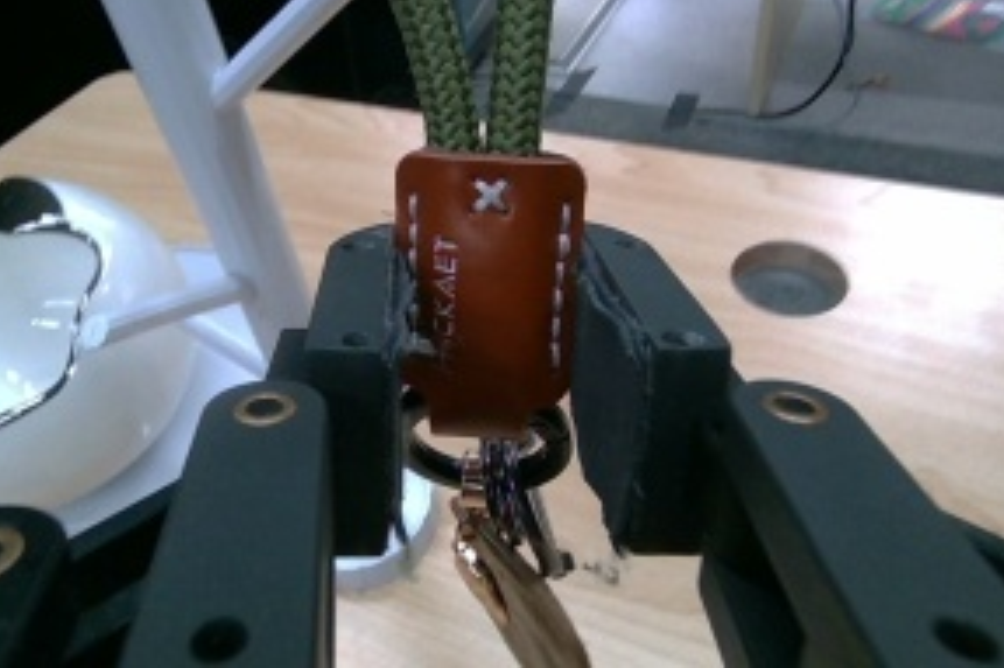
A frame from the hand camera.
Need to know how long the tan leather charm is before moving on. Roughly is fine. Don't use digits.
three centimetres

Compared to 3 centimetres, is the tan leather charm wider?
no

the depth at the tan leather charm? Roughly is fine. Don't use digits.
nine centimetres

